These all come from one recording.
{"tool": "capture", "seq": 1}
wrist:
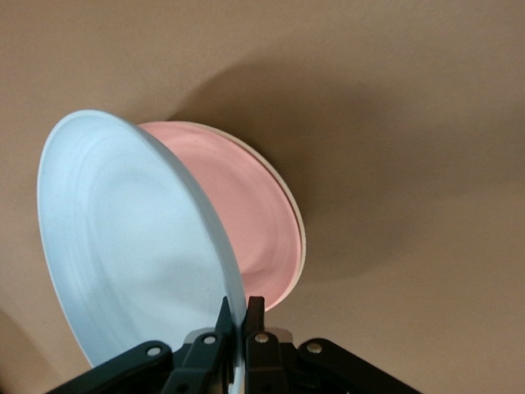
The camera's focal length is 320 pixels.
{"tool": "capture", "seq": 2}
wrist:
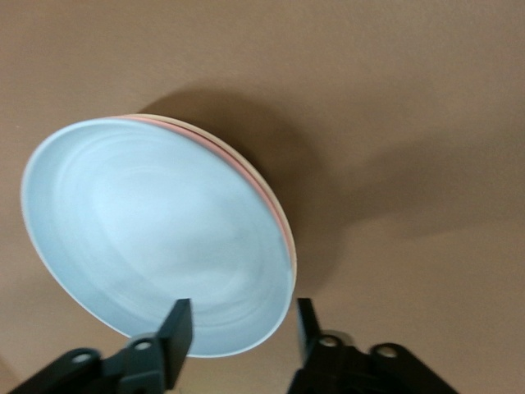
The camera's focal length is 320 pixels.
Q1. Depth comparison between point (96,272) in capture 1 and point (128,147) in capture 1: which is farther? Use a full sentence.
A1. Between point (96,272) in capture 1 and point (128,147) in capture 1, the object deeper in the scene is point (96,272) in capture 1.

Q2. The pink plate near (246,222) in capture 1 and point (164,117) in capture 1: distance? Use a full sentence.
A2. Going straight from the pink plate near (246,222) in capture 1 to point (164,117) in capture 1 covers 114 mm.

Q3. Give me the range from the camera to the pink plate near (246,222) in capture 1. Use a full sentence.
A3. The estimated depth of the pink plate near (246,222) in capture 1 from the camera is 264 mm.

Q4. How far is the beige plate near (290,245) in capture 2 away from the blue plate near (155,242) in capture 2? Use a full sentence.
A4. Between the beige plate near (290,245) in capture 2 and the blue plate near (155,242) in capture 2, the distance is 117 mm.

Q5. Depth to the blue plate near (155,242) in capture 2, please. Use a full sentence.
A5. Measured from the camera, the blue plate near (155,242) in capture 2 is 254 mm away.

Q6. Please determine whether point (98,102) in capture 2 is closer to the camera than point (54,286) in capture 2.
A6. yep

